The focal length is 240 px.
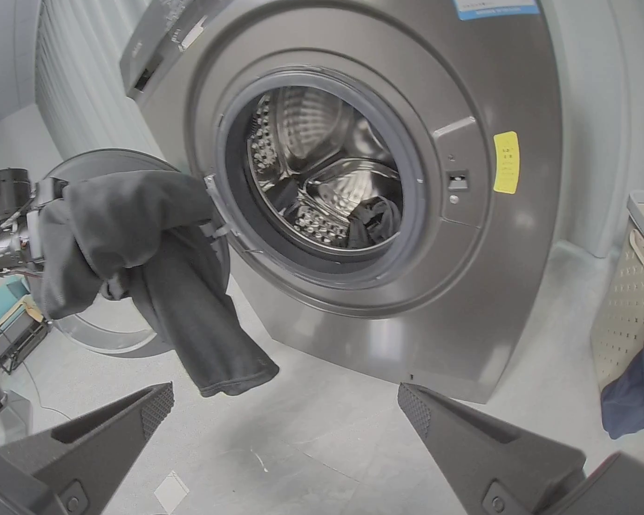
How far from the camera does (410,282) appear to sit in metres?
0.322

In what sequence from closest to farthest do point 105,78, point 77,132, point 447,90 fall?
point 447,90, point 105,78, point 77,132

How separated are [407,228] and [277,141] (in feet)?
1.612

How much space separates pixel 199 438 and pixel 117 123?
1.856 metres

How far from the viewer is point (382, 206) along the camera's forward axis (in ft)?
1.599

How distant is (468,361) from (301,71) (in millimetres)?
456

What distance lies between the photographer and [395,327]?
0.385 meters

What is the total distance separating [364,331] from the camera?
0.433 meters

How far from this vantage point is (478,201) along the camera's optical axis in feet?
0.712

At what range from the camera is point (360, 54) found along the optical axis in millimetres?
185

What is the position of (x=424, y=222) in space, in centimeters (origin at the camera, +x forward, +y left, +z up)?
(26.2, -11.4, 3.9)

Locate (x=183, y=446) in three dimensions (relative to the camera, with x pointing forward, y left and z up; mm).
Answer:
(465, 348, -509)

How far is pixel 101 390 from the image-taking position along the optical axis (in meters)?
0.668

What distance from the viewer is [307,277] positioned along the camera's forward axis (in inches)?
16.86

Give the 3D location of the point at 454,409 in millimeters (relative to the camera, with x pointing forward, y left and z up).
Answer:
(75, -50, -54)

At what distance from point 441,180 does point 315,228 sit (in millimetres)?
438

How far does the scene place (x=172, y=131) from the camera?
34.6 cm

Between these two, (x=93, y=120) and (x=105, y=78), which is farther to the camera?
(x=93, y=120)

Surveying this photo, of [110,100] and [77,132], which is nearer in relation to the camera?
[110,100]

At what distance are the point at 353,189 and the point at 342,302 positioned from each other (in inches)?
12.60

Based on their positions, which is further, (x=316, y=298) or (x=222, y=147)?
(x=316, y=298)

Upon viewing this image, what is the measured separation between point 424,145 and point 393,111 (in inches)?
1.69

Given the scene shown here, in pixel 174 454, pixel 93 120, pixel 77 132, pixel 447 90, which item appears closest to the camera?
pixel 447 90
